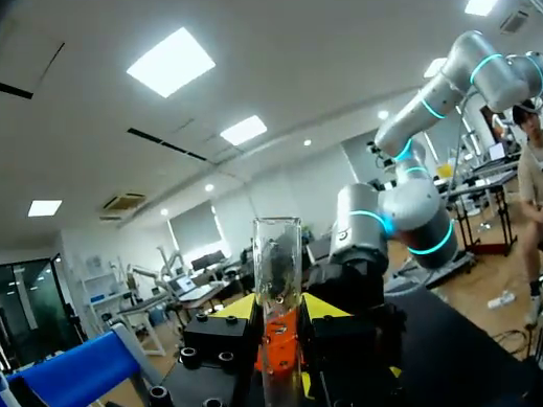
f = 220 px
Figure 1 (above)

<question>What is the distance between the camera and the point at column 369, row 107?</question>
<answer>3.58 m</answer>
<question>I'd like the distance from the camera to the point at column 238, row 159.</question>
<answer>4.01 m</answer>
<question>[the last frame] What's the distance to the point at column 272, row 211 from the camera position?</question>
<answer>5.39 m</answer>
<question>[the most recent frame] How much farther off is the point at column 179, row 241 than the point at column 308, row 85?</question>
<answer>3.23 m</answer>
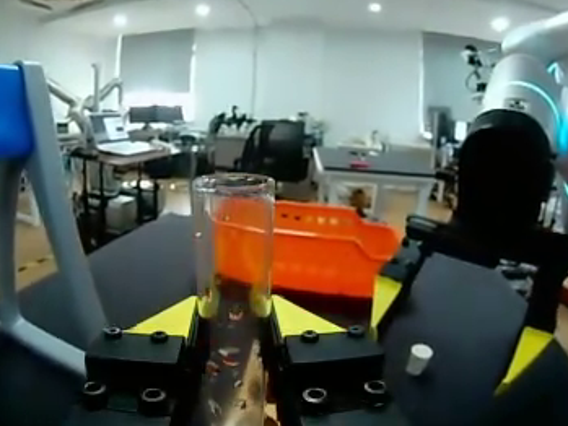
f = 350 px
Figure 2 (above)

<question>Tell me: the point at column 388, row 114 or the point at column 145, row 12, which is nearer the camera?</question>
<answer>the point at column 145, row 12</answer>
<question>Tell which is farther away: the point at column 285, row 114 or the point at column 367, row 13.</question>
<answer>the point at column 285, row 114</answer>
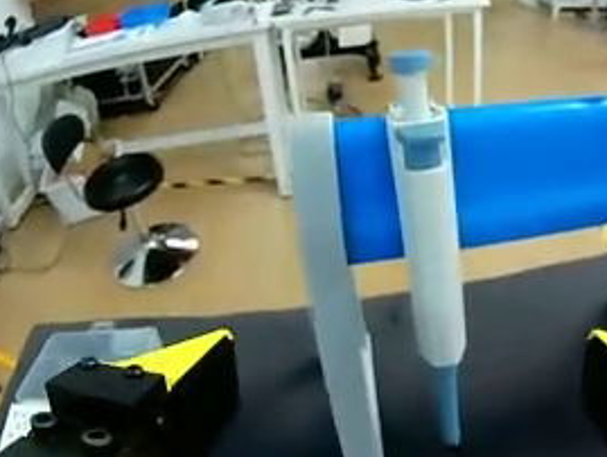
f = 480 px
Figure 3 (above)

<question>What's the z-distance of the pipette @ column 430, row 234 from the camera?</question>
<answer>0.19 m</answer>
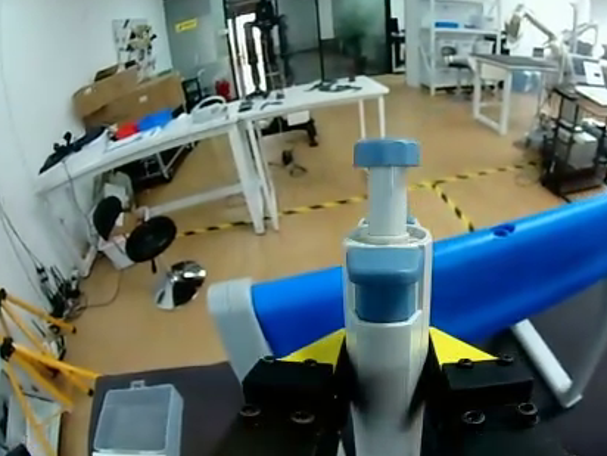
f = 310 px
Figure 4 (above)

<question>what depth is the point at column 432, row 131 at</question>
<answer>2.74 m</answer>
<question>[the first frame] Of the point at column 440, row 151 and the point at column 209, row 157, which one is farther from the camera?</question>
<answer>the point at column 440, row 151</answer>
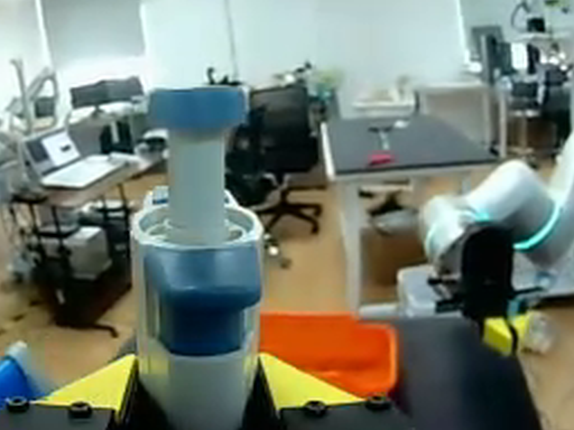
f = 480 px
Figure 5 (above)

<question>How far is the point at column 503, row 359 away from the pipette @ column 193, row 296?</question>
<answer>0.76 m</answer>
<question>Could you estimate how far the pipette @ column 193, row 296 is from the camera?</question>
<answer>0.09 m</answer>
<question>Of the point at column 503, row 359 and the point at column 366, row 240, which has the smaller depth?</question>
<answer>the point at column 503, row 359</answer>
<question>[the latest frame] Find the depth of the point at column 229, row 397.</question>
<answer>0.10 m</answer>
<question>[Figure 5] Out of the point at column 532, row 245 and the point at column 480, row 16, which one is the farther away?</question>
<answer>the point at column 480, row 16</answer>
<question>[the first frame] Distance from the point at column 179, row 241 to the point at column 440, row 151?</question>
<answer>7.50 m</answer>
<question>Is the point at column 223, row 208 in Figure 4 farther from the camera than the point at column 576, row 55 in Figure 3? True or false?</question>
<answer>false</answer>
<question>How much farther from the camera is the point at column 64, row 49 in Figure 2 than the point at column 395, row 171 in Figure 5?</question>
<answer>2.34 m</answer>
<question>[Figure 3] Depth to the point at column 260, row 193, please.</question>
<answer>2.11 m</answer>
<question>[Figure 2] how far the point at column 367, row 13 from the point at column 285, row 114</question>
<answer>1.96 m</answer>
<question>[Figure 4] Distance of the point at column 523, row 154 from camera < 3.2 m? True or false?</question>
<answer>true</answer>
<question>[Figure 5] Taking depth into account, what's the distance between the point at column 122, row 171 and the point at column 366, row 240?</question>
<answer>1.33 m</answer>
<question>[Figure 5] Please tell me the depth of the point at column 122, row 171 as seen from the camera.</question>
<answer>2.30 m</answer>
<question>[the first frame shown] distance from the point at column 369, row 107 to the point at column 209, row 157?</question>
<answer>3.04 m</answer>
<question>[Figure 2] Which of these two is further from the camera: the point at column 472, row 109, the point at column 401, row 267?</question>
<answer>the point at column 472, row 109</answer>
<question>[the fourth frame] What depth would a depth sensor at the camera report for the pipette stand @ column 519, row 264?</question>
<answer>0.14 m</answer>
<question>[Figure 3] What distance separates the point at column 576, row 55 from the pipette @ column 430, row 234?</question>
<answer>3.45 m</answer>
